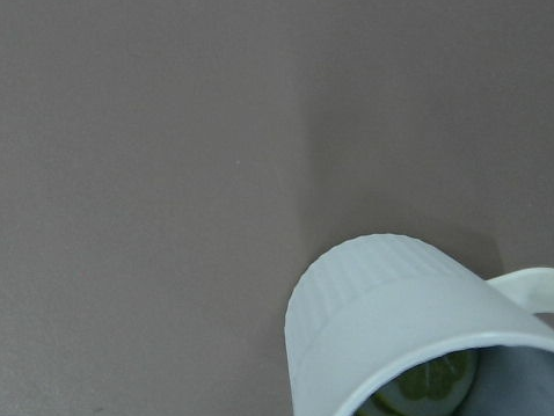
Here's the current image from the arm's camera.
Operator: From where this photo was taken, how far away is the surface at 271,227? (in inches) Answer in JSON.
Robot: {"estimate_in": 8.2}
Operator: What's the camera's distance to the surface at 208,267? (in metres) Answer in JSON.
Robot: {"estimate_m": 0.211}
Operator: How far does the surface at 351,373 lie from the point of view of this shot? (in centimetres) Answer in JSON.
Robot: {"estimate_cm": 14.0}
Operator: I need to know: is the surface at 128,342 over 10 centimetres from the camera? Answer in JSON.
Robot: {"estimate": true}
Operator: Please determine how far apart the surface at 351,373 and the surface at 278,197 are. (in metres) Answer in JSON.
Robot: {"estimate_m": 0.084}
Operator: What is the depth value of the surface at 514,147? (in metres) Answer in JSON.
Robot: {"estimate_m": 0.210}
